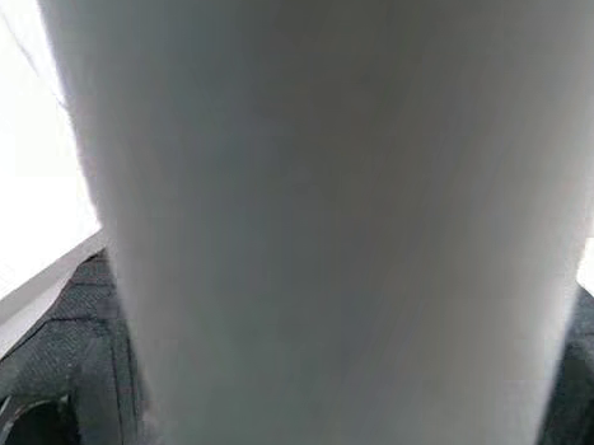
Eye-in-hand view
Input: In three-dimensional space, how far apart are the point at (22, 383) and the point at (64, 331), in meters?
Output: 0.008 m
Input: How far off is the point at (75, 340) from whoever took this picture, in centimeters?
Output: 6.4 cm
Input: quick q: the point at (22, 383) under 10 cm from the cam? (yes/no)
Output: Yes
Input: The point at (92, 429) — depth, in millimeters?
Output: 64 mm
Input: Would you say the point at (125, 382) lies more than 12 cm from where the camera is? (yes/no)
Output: No
